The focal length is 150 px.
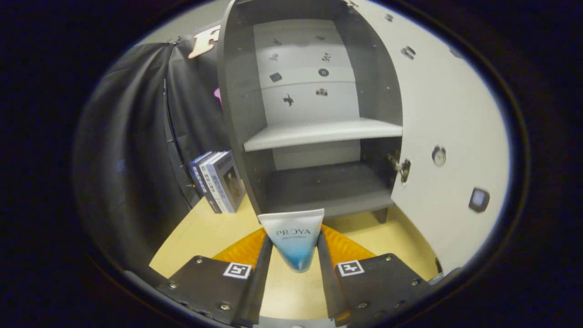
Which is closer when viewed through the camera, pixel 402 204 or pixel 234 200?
pixel 402 204

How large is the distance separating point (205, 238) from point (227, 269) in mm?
528

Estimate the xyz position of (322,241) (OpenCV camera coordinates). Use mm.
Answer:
(23, 69, 110)

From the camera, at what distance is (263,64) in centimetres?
39.4

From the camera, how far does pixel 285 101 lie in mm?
458

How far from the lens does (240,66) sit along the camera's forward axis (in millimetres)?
244

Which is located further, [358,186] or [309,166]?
[309,166]

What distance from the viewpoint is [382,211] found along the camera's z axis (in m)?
0.392

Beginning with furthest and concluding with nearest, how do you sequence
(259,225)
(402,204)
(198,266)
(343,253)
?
(259,225) > (402,204) > (343,253) > (198,266)

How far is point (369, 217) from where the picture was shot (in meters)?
0.438

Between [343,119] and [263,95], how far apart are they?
0.284 meters

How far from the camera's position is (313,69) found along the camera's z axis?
0.405 m

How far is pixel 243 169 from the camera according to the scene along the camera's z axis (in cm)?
26.8

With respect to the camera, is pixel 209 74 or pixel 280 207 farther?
pixel 209 74

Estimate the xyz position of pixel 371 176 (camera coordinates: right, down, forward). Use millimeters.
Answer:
(255, 23, 452)

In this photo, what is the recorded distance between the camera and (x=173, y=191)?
663mm

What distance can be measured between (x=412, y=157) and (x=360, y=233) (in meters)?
0.298

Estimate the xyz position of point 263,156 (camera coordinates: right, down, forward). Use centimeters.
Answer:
(-8.8, -4.5, 41.2)

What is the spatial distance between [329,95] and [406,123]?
12.04 inches

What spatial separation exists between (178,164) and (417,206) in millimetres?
1019

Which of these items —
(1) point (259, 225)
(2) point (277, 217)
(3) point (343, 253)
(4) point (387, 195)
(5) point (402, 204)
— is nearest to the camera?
(3) point (343, 253)

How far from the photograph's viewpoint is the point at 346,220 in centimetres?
45.3

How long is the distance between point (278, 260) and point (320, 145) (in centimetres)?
46.5
